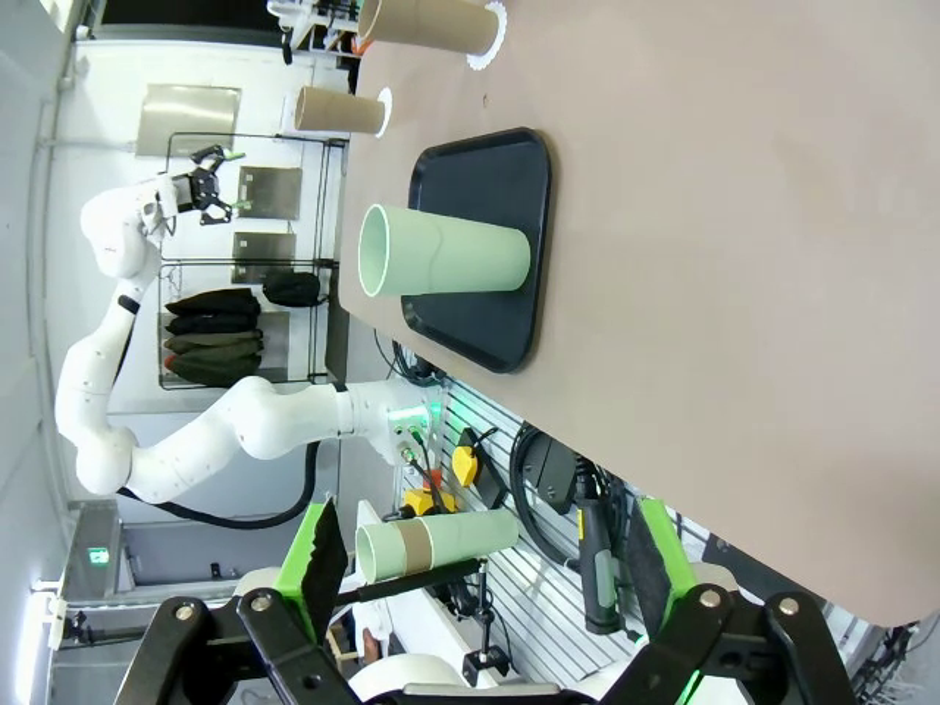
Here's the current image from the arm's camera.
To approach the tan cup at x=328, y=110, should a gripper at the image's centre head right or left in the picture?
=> Left
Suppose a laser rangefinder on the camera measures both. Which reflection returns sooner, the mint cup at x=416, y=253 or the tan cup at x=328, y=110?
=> The mint cup
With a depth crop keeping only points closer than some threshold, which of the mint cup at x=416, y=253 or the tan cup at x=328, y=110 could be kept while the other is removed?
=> The mint cup
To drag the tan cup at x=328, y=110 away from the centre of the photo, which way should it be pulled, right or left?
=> Left
